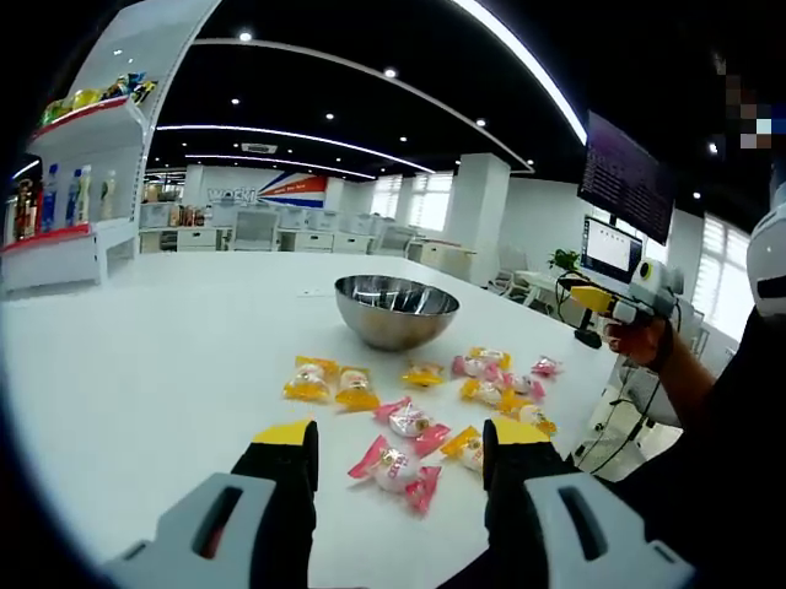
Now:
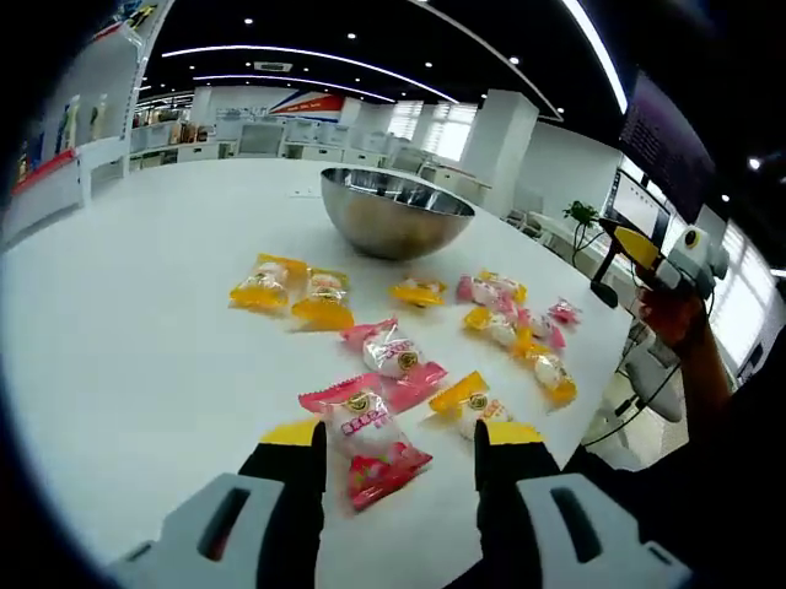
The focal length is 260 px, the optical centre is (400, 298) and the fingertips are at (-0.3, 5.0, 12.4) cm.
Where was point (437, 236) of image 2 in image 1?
[432, 330]
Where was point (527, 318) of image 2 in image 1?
[511, 380]
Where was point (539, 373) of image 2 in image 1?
[522, 420]
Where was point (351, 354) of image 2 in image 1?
[382, 425]
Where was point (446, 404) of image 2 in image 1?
[452, 449]
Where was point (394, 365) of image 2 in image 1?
[413, 428]
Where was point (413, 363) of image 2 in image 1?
[426, 426]
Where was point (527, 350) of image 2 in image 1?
[512, 405]
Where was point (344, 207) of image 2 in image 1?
[360, 318]
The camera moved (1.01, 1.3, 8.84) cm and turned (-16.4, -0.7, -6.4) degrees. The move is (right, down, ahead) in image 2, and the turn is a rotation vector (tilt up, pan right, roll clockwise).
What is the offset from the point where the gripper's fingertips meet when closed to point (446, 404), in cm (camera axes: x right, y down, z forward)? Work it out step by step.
Match in image 1: (452, 449)
Lens distortion: too large to triangulate
Depth by eye ≈ 15.2 cm
Right of the camera ≈ 2.9 cm
Down from the camera ≈ 6.6 cm
From the fingertips = (right, down, depth) − fingertips = (2.9, 6.6, 15.2) − (-0.3, 5.0, 12.4) = (3.2, 1.6, 2.8) cm
Would closing now pinch that exact spot? no
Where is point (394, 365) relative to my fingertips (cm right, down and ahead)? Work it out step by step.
Match in image 1: (413, 428)
Lens distortion: too large to triangulate
Depth by eye ≈ 16.8 cm
Right of the camera = (x − centre x) × depth ÷ focal length = (394 − 400) × 16.8 ÷ 260 = -0.4 cm
Down from the camera = (y − centre y) × depth ÷ focal length = (365 − 298) × 16.8 ÷ 260 = 4.3 cm
From the fingertips = (right, down, depth) − fingertips = (-0.4, 4.3, 16.8) − (-0.3, 5.0, 12.4) = (-0.1, -0.7, 4.4) cm
Would closing now pinch that exact spot? no
